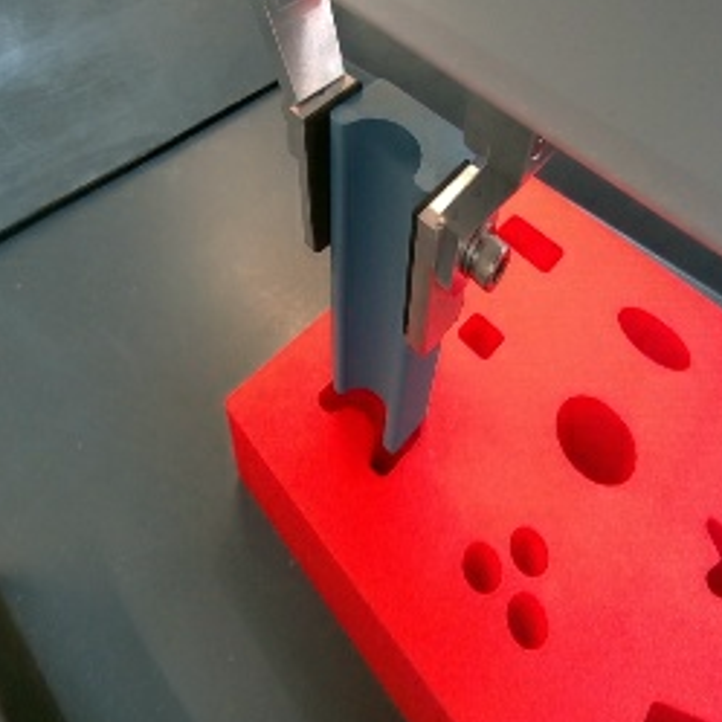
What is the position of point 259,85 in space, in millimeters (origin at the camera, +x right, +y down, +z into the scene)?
(-94, -192, 416)

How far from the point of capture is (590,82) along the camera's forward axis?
2.34 inches

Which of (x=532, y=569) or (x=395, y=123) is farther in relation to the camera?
(x=532, y=569)

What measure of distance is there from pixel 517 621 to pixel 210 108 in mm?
373

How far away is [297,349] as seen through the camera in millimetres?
213

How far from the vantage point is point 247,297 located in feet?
0.970

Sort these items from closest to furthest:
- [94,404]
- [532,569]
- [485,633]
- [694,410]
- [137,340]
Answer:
1. [485,633]
2. [532,569]
3. [694,410]
4. [94,404]
5. [137,340]

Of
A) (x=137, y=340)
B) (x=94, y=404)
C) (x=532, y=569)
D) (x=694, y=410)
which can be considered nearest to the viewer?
(x=532, y=569)

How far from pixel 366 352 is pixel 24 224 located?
0.278 m

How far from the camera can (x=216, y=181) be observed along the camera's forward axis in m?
0.352

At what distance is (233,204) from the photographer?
34.0cm

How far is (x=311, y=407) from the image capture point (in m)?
0.198

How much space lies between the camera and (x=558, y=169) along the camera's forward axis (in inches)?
15.15

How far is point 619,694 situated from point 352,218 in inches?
5.87

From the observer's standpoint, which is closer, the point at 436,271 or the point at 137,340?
the point at 436,271

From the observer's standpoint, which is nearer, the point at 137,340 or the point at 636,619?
the point at 636,619

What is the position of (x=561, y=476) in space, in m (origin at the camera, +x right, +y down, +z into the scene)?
(0.085, 0.037, 0.191)

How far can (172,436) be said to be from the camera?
242 millimetres

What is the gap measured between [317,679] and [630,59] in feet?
0.641

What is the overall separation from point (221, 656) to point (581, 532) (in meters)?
0.155

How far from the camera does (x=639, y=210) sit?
350mm

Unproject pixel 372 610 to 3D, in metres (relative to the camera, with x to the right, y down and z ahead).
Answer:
(0.004, 0.066, 0.160)
